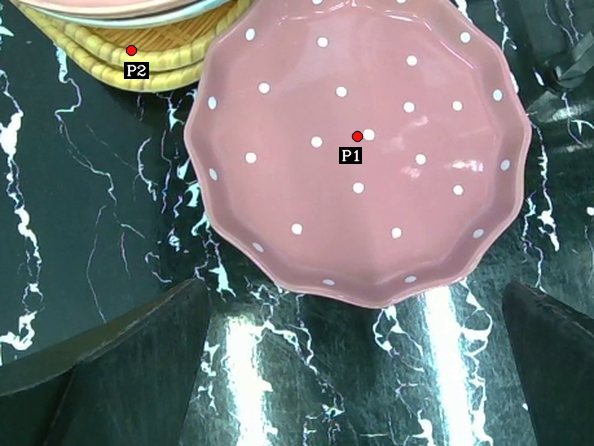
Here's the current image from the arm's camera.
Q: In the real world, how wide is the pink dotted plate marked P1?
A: 7.5 inches.
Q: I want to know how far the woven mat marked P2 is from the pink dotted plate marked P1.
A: 5.5 inches.
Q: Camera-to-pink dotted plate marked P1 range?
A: 11.8 inches.
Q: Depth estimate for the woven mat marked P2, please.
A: 11.3 inches.
